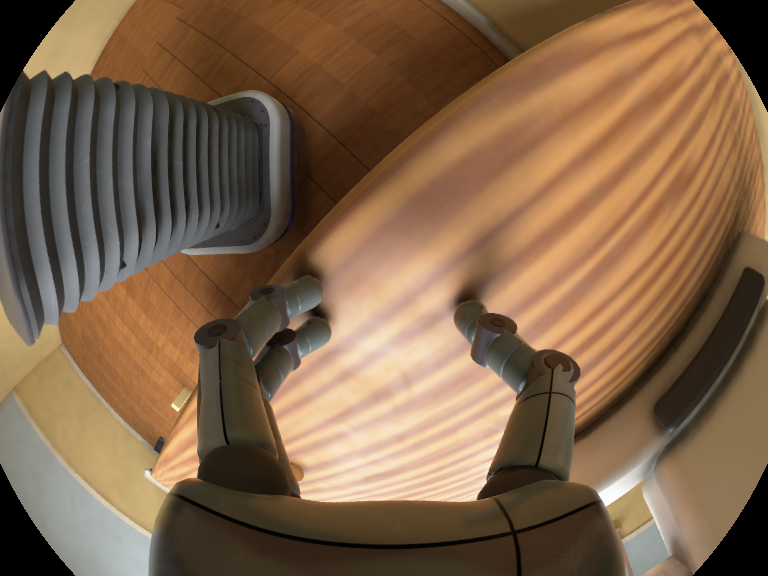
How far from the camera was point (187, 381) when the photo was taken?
1.25m

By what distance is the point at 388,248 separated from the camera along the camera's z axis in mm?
121

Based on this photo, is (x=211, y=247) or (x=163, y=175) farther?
(x=211, y=247)

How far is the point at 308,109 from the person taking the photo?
69.9cm

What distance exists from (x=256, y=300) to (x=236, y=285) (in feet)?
3.43

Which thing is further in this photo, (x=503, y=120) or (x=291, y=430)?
(x=291, y=430)

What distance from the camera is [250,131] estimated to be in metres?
0.47

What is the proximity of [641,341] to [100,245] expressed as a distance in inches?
22.50

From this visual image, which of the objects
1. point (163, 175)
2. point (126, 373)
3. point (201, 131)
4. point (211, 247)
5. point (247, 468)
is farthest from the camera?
point (126, 373)

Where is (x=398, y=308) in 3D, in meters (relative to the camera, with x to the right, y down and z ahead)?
(0.008, 0.011, 0.133)

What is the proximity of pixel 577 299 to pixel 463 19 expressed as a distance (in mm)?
1088

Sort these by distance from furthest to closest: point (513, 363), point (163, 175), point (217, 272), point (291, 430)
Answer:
point (217, 272)
point (163, 175)
point (291, 430)
point (513, 363)

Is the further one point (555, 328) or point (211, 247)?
point (211, 247)

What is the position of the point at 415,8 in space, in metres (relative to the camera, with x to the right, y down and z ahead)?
(0.115, -1.022, 0.516)

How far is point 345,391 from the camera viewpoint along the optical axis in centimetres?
15.9

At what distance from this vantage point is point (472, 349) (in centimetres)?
10.8

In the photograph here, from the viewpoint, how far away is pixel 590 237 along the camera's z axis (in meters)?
0.11

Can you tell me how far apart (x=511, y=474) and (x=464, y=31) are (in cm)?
113.0

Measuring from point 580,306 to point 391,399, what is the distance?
0.14 metres

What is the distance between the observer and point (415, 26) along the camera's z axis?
556 mm

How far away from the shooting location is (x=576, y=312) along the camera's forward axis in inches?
5.24

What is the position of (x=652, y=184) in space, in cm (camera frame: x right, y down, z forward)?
(18.7, -7.2, 9.4)

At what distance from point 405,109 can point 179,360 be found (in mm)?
1761
